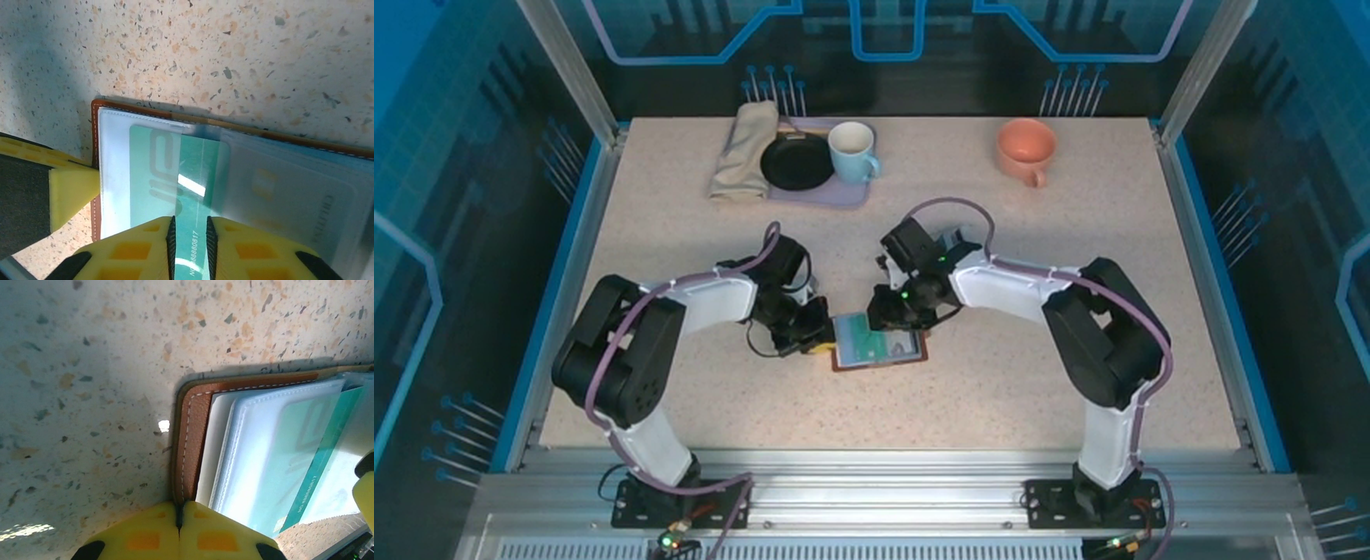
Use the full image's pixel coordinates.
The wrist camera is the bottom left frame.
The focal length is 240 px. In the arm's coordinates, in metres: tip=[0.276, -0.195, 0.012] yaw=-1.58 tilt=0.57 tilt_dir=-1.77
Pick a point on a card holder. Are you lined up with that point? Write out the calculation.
Card holder: pixel (192, 434)
Spot straight below the gripper: (175, 509)
Error right in the image ≈ 0.005 m
Error up in the image ≈ 0.036 m
Image right, in the arm's axes = (cos(yaw), sin(yaw)) = (cos(-1.58), sin(-1.58)) = (-0.009, -1.000)
Image up, in the arm's axes = (-sin(yaw), cos(yaw)) = (1.000, -0.009)
Move = error right × image right + error up × image up = 0.005 × (-0.009, -1.000) + 0.036 × (1.000, -0.009) = (0.036, -0.005) m
Target = tip + move = (0.276, -0.195) + (0.036, -0.005) = (0.312, -0.200) m
Length of the move = √(0.036² + (-0.005)²) = 0.036 m
Lined up (within 0.02 m)? 0.036 ≥ 0.02, so no
